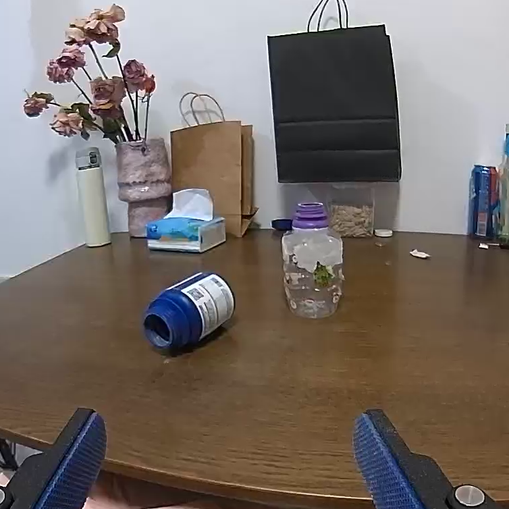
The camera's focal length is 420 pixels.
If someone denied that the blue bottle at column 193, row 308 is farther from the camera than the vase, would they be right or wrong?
Right
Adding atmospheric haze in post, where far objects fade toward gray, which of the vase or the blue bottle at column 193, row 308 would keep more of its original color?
The blue bottle
